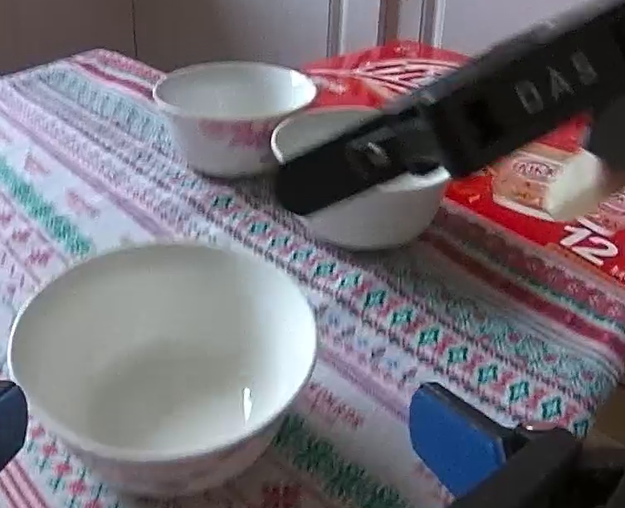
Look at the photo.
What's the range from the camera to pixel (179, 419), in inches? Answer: around 9.4in
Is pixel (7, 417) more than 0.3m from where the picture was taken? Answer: no
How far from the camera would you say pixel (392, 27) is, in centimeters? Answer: around 87.6cm
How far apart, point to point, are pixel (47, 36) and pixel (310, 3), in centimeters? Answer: around 54.8cm
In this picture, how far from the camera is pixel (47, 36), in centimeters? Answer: around 110.0cm
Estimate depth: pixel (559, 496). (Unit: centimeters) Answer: around 8.6cm
